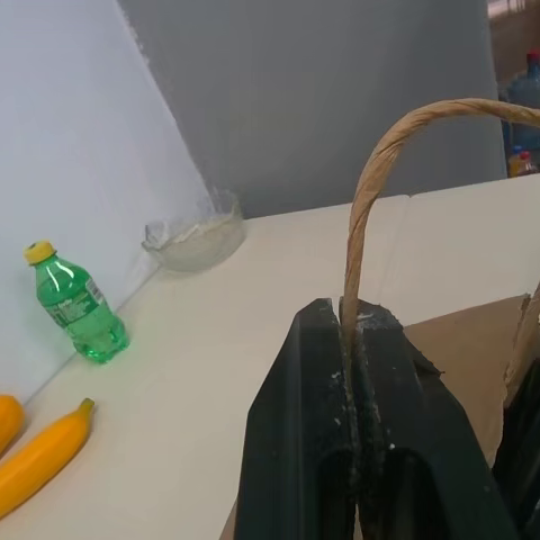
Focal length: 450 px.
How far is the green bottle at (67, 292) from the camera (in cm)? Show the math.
Actual size ≈ 16.4 cm
Edge pixels: (31, 244), (114, 354)
Apparent size = √((114 − 31)² + (354 − 244)²) = 138 px
Depth = focal length × actual size ÷ apparent size = 450 × 16.4 ÷ 138 = 53.5 cm
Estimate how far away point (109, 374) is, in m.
0.53
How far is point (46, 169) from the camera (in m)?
0.59
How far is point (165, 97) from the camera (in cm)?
80.0
